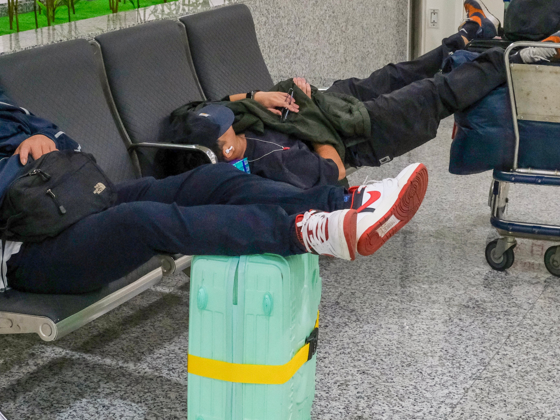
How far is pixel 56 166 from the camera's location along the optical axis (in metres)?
2.31

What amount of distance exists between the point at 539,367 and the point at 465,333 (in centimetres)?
28

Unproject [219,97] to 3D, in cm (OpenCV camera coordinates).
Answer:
(-23, -43, 344)

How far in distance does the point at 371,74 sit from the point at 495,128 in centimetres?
79

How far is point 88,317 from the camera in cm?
221

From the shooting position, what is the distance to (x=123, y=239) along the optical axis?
2.18 meters

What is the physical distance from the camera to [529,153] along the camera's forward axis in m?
3.07

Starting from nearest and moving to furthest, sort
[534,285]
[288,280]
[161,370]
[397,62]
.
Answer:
[288,280] → [161,370] → [534,285] → [397,62]

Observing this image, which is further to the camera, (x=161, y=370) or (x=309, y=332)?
(x=161, y=370)

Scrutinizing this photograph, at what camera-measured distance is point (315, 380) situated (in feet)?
8.41

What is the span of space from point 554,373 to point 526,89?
0.98 metres

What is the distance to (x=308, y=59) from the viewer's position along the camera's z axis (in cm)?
469

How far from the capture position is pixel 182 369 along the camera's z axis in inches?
104

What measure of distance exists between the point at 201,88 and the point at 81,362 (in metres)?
1.19

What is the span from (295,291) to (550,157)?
1.36m

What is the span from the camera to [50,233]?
222cm

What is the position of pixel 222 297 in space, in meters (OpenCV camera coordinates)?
(-0.13, 0.19, 2.02)

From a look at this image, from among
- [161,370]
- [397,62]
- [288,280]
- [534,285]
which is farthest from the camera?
[397,62]

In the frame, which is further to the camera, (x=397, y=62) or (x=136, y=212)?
(x=397, y=62)

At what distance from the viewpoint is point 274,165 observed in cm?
300

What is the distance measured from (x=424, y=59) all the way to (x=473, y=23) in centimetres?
29

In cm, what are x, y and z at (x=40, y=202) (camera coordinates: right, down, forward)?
(-59, -2, 221)

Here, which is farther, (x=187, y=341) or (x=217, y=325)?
(x=187, y=341)
